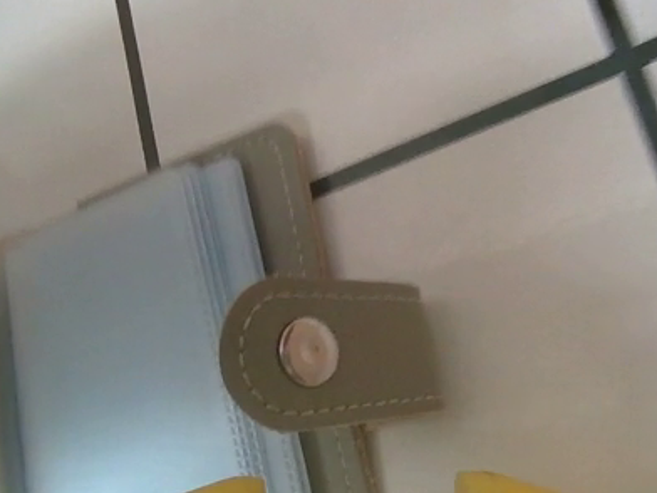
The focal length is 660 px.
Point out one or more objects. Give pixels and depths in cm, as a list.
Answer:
- metal snap [307,349]: 9.5 cm

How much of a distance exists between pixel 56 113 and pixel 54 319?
0.183 ft

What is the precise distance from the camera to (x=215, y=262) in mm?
131

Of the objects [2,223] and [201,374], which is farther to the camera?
[2,223]

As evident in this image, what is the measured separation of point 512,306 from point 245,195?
0.182 ft

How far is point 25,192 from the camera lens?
0.564 feet

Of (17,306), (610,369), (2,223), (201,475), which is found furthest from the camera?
(2,223)

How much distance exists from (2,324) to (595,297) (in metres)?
0.132

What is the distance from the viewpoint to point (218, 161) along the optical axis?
0.136 metres

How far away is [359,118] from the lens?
0.131 metres

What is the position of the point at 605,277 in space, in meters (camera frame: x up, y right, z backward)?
(-0.005, 0.045, -0.107)

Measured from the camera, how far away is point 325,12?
0.138 meters

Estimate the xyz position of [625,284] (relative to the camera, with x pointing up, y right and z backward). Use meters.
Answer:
(-0.006, 0.048, -0.106)

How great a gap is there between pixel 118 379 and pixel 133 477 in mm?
20

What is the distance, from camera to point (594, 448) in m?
0.104

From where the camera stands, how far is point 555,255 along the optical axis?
11.1cm

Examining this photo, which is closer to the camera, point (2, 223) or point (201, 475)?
point (201, 475)

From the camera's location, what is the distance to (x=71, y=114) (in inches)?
6.62
